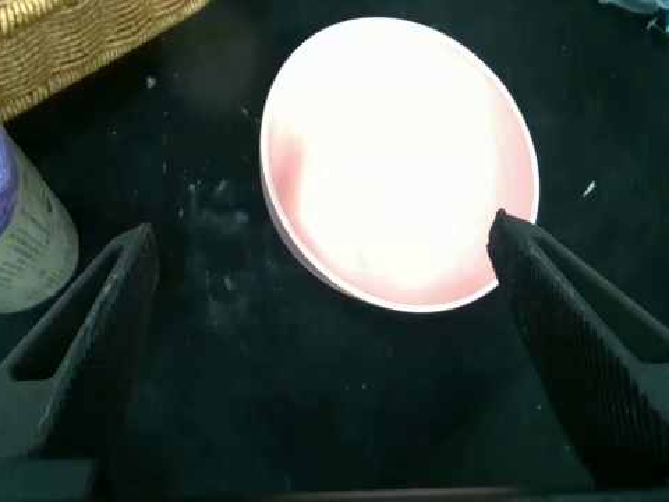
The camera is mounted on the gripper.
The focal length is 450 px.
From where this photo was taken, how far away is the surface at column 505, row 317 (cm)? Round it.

31 cm

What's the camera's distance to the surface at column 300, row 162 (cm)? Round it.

26 cm

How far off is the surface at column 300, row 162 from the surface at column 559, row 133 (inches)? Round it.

9 in

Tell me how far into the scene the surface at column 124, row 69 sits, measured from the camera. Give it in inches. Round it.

10 in

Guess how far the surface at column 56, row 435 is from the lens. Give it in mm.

62 mm

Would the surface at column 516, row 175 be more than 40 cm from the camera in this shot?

no

